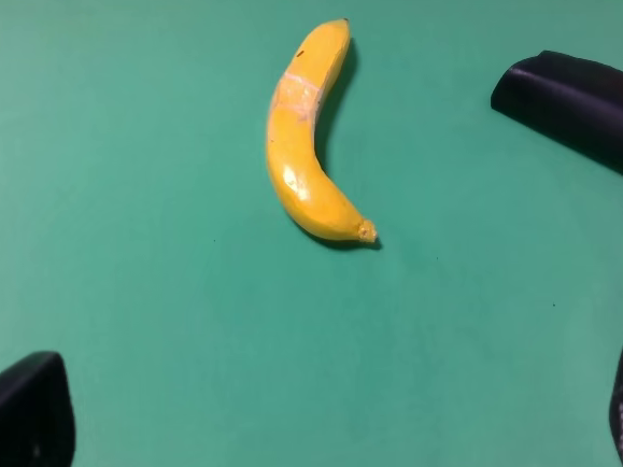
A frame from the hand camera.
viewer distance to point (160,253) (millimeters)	394
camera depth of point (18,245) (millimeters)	396
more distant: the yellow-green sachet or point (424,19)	Yellow-green sachet not visible.
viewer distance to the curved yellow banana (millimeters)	416
